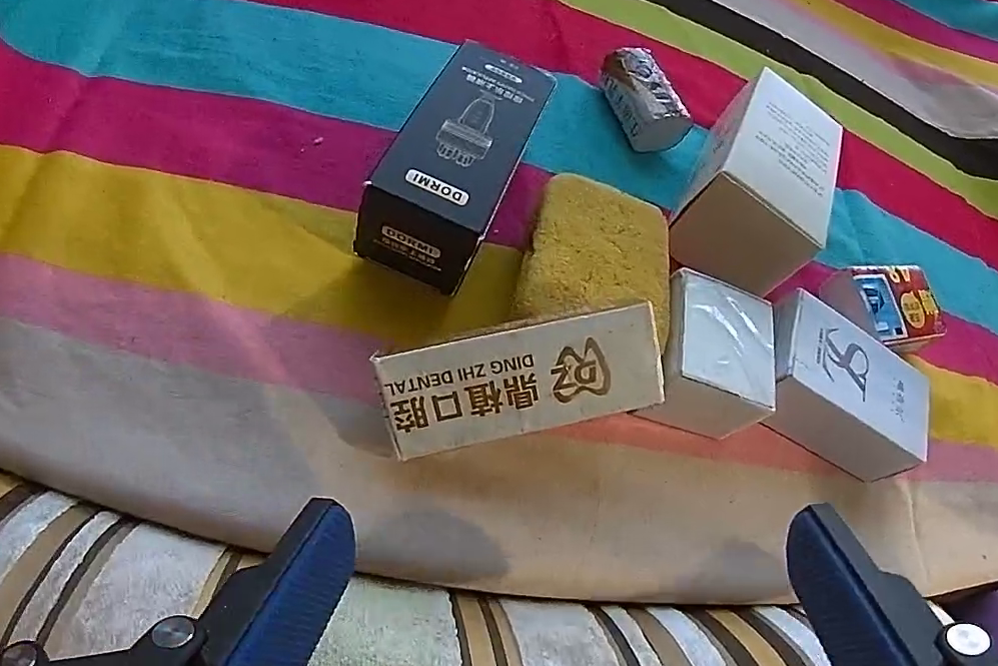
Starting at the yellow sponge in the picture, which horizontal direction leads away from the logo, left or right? left
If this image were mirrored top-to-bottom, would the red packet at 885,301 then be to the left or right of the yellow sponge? right
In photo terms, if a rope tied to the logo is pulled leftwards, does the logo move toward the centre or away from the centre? toward the centre
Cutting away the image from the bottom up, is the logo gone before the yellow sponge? yes
